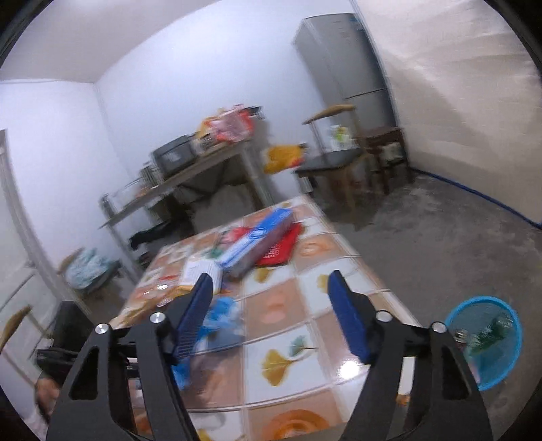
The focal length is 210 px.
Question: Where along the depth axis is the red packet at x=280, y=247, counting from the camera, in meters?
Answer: approx. 0.438m

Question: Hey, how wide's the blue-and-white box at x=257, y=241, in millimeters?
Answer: approx. 60mm

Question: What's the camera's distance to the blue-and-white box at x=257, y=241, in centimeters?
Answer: approx. 42.8cm

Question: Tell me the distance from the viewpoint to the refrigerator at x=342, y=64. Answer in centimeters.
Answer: approx. 137.4cm

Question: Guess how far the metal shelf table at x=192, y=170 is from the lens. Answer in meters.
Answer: approx. 1.072m

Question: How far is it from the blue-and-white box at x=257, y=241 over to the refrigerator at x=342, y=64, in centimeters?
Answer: approx. 187.2cm

